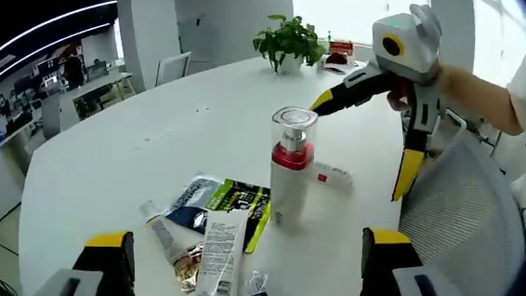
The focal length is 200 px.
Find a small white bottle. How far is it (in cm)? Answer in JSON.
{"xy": [292, 155], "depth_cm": 18.4}
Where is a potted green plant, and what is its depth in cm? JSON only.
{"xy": [296, 40], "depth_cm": 86.8}
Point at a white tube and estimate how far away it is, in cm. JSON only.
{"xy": [216, 295], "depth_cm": 15.4}
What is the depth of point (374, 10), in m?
1.488
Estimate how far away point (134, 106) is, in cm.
78.1
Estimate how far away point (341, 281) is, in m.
0.171
